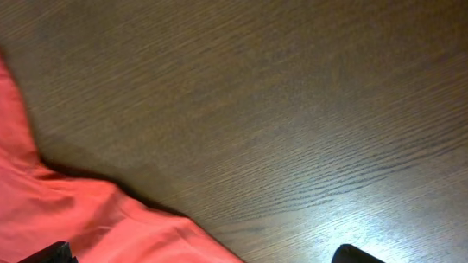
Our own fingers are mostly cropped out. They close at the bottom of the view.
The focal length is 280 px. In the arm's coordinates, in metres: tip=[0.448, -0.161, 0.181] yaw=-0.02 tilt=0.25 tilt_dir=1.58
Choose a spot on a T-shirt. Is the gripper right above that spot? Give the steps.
T-shirt: pixel (8, 207)
Going straight down, the gripper lands at: (204, 157)
Error right in the picture ~ -0.210 m
Error up in the picture ~ -0.056 m
Picture right, in the arm's axes = (cos(yaw), sin(yaw)) = (cos(-0.02), sin(-0.02)) = (1.000, -0.020)
Picture up, in the arm's axes = (-sin(yaw), cos(yaw)) = (0.020, 1.000)
Move = error right * picture right + error up * picture up = -0.210 * (1.000, -0.020) + (-0.056) * (0.020, 1.000) = (-0.211, -0.052) m
Target = tip + move = (0.448, -0.161) + (-0.211, -0.052) = (0.237, -0.213) m
Distance to move = sqrt((-0.211)**2 + (-0.052)**2) = 0.217 m
Lined up (within 0.02 m)? 0.217 >= 0.02, so no
